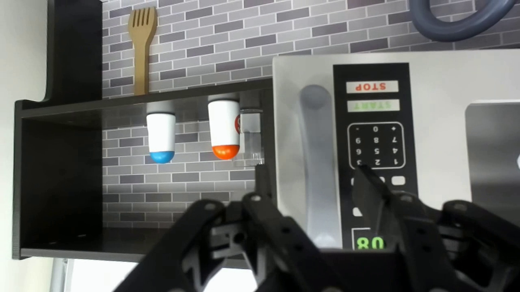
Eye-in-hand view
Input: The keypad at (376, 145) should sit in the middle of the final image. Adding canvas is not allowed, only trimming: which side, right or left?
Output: Left
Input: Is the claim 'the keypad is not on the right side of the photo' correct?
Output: No
